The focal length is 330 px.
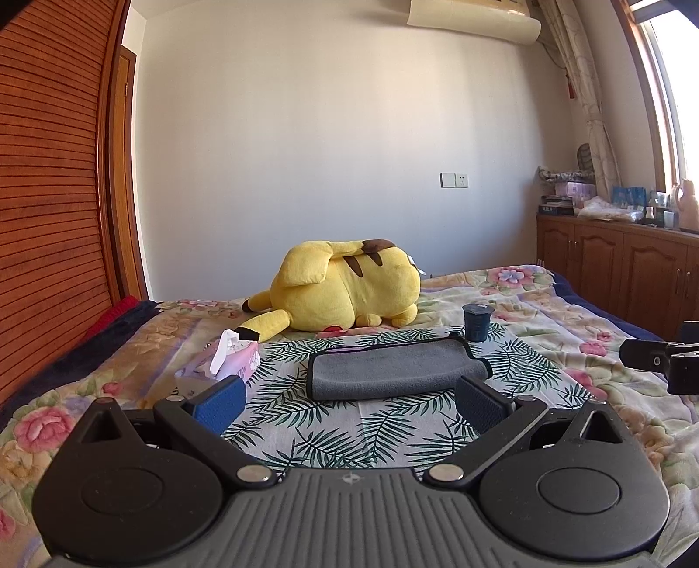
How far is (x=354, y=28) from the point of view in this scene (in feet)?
4.644

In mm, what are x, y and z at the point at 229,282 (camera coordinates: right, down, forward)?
(-718, -118, 1808)

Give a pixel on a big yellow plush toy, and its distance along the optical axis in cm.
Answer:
[345, 289], 80.0 cm

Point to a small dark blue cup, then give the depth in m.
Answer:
(477, 322), 0.626 m

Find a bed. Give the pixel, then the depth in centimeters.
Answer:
(568, 350), 59.2 centimeters

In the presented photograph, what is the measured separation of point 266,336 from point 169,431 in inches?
25.94

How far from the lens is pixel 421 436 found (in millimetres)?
378

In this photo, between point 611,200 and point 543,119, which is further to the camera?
point 543,119

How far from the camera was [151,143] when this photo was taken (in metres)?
1.519

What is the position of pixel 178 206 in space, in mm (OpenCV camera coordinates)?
(-1017, -563, 1654)

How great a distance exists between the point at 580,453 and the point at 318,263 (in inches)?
29.13

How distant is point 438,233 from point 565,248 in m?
0.768

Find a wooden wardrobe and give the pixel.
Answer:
[48,219]

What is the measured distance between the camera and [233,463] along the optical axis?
6.2 cm

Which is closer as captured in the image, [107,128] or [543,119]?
[107,128]

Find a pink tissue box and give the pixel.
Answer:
(226, 367)

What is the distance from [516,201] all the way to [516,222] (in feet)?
0.427

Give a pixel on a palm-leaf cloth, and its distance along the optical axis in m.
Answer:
(332,420), 0.426 m

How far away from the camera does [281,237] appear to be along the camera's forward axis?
1.757m

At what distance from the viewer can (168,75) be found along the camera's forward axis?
4.582 ft

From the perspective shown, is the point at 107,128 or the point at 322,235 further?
the point at 322,235

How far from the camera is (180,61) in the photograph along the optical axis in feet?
4.517

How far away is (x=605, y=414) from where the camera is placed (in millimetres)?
71
